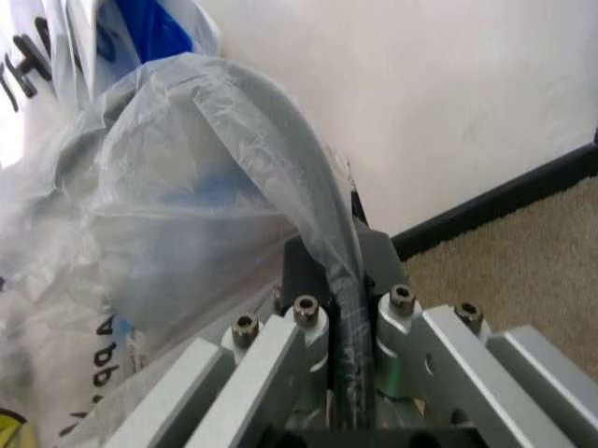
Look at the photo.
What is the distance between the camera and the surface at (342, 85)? about 35.6 centimetres
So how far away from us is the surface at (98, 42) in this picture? about 22.8 centimetres
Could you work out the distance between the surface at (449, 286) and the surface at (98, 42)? about 49.5 centimetres
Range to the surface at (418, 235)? about 49.4 centimetres
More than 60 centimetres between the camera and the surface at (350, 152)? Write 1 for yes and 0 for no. 0
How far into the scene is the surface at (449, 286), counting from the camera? about 47.3 centimetres
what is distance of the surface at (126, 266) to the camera about 16.4 centimetres
